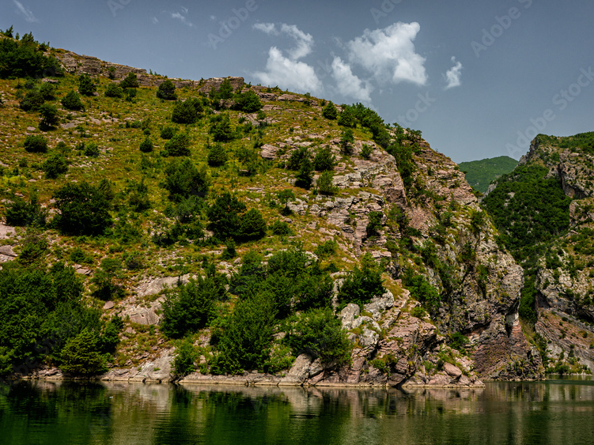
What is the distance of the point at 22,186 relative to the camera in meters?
61.3

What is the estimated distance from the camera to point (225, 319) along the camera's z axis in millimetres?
50142

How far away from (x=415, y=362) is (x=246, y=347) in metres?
20.4

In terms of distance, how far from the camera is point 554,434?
2466 centimetres

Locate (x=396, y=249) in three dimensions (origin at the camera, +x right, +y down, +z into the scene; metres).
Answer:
(15.67, 4.22, 68.22)

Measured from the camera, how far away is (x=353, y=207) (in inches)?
2731

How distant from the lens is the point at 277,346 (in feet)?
159

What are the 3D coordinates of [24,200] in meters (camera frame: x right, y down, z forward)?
(-34.43, -2.82, 59.50)

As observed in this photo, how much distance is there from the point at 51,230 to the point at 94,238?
5.01 meters

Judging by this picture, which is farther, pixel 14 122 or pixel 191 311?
pixel 14 122

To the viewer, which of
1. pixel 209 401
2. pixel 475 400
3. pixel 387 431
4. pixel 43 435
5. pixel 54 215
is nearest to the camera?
pixel 43 435

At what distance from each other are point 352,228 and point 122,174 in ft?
120

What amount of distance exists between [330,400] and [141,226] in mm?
37953

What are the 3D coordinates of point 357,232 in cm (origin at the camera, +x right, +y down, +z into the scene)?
(937, 157, 6700)

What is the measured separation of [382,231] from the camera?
68655 millimetres

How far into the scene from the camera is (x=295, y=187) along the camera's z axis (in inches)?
2898

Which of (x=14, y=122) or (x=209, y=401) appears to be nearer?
(x=209, y=401)

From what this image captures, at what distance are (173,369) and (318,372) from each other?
1507 cm

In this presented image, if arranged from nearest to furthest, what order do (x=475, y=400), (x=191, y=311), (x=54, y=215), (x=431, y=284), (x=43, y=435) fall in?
(x=43, y=435), (x=475, y=400), (x=191, y=311), (x=54, y=215), (x=431, y=284)

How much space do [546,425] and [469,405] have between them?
9.52 metres

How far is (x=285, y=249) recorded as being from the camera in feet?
196

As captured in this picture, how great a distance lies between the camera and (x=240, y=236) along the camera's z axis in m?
62.0
